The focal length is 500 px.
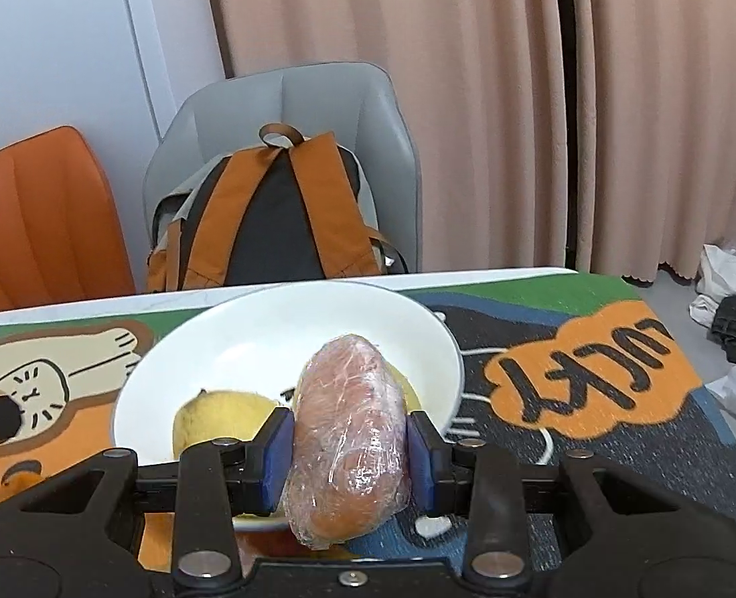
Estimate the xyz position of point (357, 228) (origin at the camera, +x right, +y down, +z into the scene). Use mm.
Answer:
(-13, -91, 646)

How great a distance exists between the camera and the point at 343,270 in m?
0.636

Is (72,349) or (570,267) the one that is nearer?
(72,349)

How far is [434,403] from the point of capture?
253 mm

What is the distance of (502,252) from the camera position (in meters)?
1.613

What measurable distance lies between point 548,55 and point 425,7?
1.204 ft

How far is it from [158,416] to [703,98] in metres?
1.694

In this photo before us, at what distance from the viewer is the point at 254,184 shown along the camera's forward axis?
2.275 ft

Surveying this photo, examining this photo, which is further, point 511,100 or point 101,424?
point 511,100

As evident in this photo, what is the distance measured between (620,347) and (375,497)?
26.8cm

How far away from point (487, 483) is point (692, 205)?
178.8 cm

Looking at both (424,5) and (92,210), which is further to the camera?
(424,5)

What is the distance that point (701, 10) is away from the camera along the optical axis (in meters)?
1.085

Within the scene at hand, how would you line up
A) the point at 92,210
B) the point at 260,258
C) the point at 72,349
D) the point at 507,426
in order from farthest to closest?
the point at 92,210
the point at 260,258
the point at 72,349
the point at 507,426

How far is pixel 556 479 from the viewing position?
0.288 ft

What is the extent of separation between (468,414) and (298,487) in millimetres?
187

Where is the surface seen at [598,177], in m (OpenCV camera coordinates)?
(0.727, -0.381, 1.426)

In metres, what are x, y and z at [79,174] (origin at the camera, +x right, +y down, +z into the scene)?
(-0.594, -0.259, 0.887)

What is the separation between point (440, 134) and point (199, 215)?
0.902m

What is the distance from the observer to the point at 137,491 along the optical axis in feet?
0.273

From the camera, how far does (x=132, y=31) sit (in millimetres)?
840

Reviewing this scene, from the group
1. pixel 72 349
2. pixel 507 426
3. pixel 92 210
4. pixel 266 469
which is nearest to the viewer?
pixel 266 469

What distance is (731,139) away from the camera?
1.310 metres
